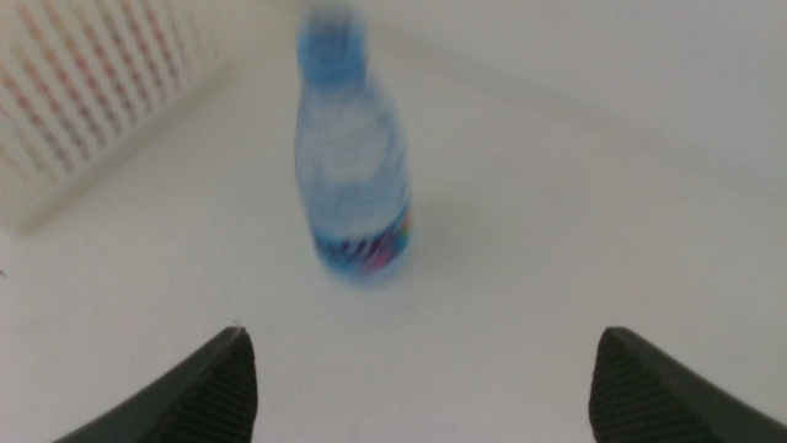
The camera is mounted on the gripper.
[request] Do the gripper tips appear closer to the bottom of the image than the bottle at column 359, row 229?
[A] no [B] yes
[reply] B
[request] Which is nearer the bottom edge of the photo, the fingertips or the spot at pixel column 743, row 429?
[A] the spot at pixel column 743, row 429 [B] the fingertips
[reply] A
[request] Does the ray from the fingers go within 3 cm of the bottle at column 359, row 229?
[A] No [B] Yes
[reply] A
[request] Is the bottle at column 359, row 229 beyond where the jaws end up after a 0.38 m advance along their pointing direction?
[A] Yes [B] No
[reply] B
